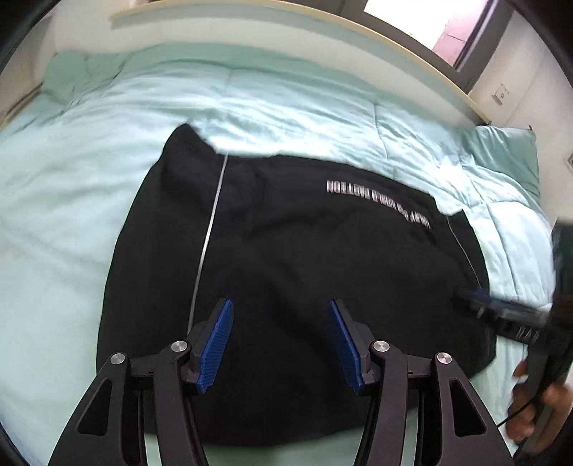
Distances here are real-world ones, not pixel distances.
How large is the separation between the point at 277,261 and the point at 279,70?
0.54 metres

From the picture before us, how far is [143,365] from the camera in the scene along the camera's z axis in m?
0.06

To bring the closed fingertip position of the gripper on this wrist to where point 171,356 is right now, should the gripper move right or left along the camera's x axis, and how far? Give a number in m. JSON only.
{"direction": "left", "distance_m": 0.040}

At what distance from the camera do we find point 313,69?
0.47 m

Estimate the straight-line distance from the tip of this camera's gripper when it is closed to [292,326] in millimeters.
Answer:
42

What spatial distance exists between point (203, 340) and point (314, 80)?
626 millimetres

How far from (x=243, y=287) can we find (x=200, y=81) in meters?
0.49

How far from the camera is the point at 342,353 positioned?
0.08 meters

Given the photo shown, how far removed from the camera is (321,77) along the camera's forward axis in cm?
47.3

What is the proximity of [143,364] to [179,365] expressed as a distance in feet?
0.05

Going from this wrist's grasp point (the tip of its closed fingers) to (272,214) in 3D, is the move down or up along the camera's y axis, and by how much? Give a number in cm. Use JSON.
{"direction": "up", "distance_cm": 6.4}

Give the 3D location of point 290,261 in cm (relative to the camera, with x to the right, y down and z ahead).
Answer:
(0.5, 1.3, 18.6)

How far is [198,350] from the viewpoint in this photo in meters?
0.07

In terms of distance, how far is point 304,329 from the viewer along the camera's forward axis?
0.16 meters

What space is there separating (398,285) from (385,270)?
0.02 meters

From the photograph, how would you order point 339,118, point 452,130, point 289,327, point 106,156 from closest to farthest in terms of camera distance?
point 289,327 → point 106,156 → point 339,118 → point 452,130

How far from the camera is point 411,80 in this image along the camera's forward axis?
48.4cm

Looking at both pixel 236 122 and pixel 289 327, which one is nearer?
pixel 289 327

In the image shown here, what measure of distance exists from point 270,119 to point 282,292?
1.170 feet

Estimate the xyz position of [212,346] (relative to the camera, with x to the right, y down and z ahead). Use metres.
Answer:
(-0.029, 0.040, 0.078)

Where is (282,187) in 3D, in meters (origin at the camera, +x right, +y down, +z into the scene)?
(-0.002, -0.060, 0.224)

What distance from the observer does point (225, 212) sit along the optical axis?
195 millimetres

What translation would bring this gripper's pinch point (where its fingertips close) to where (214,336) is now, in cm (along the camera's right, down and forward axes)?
(-2.9, 0.3, -4.8)

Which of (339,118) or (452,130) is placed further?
(452,130)

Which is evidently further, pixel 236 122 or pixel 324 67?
pixel 324 67

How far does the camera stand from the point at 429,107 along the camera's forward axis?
555 millimetres

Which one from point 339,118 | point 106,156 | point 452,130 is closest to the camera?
point 106,156
